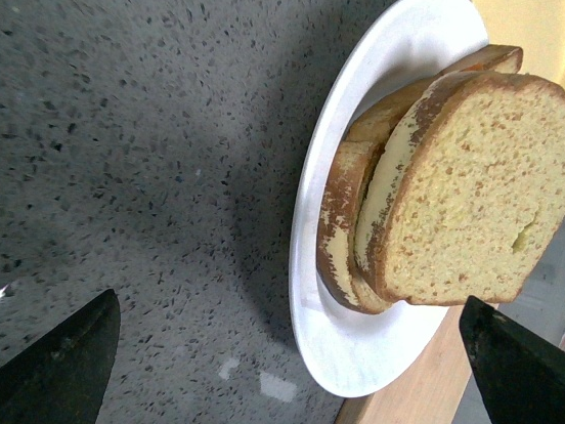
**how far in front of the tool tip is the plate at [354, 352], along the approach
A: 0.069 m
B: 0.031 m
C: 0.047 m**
A

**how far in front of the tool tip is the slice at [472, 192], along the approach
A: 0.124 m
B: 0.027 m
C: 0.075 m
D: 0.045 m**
C

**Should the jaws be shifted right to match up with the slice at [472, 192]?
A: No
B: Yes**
B

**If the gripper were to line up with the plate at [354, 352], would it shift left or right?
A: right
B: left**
A

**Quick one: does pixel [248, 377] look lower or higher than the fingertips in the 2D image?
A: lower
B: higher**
A

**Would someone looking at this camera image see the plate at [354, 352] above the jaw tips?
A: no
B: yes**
A

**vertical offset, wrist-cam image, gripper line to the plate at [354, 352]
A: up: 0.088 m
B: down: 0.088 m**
B

